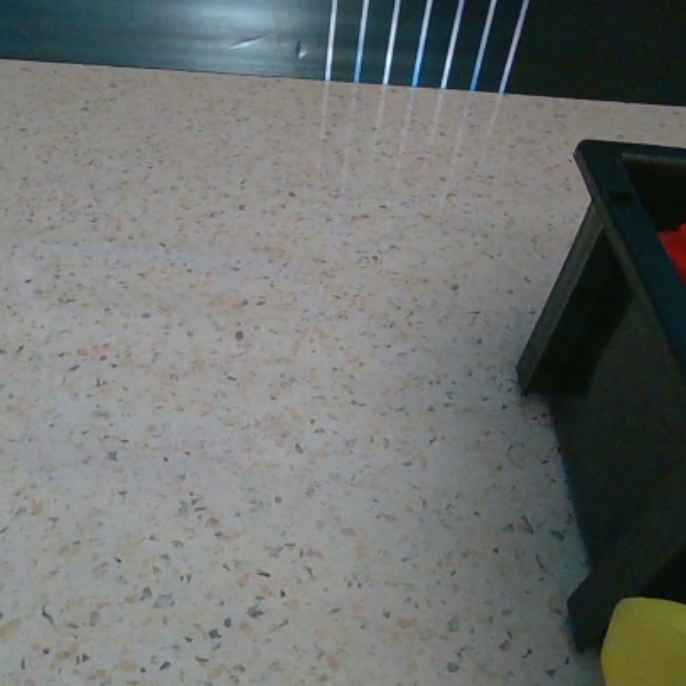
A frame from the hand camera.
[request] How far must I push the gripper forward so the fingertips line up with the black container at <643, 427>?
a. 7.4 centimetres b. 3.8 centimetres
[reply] a. 7.4 centimetres
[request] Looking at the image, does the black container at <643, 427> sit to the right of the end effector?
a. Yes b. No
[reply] a. Yes
